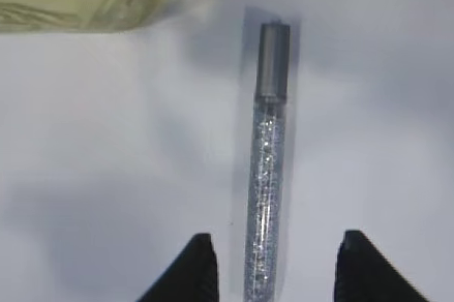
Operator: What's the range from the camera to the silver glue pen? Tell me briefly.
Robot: I'd say 21.4 cm.
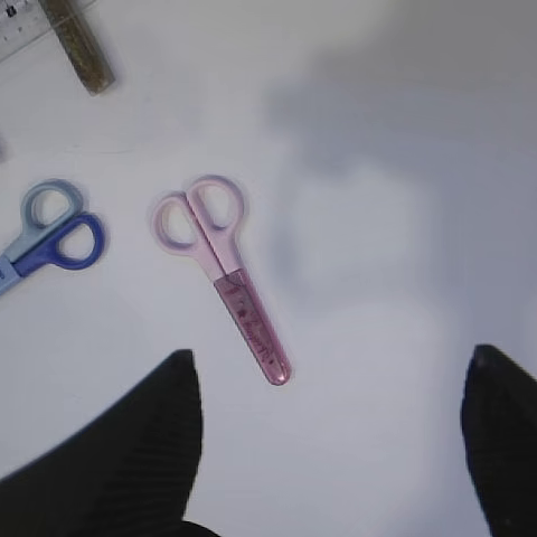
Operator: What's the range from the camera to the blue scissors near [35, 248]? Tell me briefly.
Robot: I'd say 31.6 cm.
